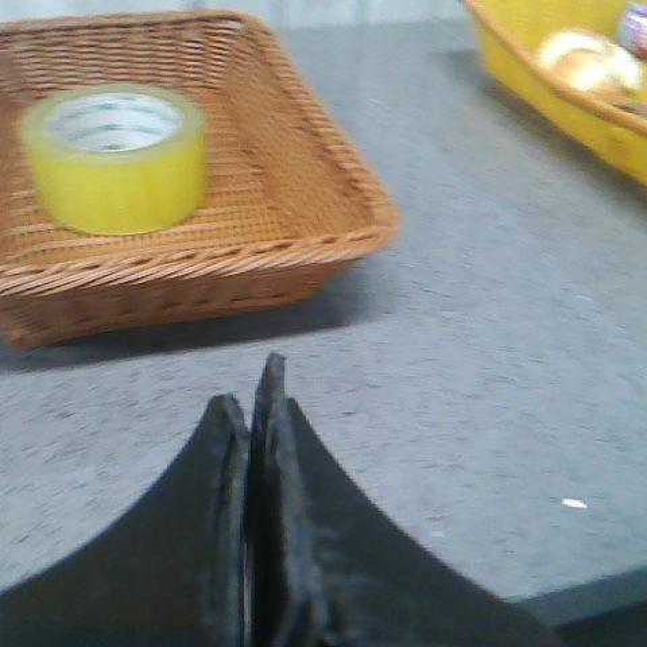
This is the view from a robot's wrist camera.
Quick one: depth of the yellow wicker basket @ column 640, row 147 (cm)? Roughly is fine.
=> Roughly 45 cm
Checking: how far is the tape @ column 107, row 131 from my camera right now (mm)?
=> Roughly 456 mm
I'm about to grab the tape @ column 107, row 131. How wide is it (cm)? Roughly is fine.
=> Roughly 10 cm
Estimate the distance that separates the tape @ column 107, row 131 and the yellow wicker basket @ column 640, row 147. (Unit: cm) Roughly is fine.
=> Roughly 36 cm
